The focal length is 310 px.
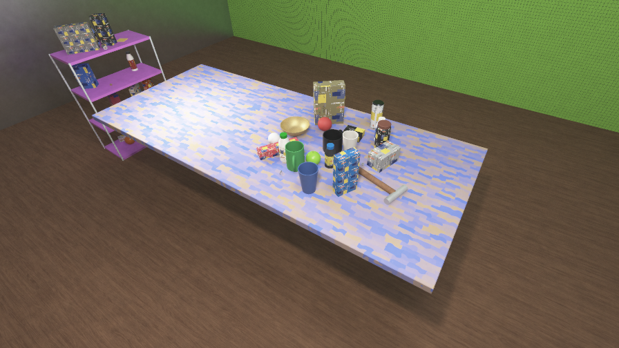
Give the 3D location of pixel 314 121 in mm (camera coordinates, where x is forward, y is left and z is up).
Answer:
(1556, -26, 261)

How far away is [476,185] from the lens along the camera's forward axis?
86.72 inches

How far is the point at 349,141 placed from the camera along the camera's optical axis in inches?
50.86

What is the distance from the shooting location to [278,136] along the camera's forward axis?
1412 mm

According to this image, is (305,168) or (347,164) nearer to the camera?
(347,164)

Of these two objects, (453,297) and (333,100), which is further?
(453,297)

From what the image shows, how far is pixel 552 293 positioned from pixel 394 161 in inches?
45.47

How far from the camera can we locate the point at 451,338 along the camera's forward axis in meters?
1.460

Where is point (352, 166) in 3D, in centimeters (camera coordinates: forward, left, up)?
(111.6, -15.5, 2.6)

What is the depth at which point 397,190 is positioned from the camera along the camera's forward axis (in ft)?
3.821

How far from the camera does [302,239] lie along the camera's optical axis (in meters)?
1.903

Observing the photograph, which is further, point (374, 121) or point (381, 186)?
point (374, 121)

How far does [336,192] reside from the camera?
118.3 cm

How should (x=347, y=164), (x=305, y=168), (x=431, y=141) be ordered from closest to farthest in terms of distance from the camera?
(x=347, y=164), (x=305, y=168), (x=431, y=141)

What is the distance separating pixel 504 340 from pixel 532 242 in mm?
678

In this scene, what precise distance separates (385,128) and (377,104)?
185mm

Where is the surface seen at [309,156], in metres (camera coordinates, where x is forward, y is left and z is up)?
(1.286, -0.001, 0.073)

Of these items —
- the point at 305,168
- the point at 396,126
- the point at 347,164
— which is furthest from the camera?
the point at 396,126

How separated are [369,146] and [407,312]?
85.7cm

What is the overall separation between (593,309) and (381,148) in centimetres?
137.5

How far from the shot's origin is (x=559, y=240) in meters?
1.843

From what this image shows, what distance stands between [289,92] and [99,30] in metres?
1.459

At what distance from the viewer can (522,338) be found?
1451 millimetres
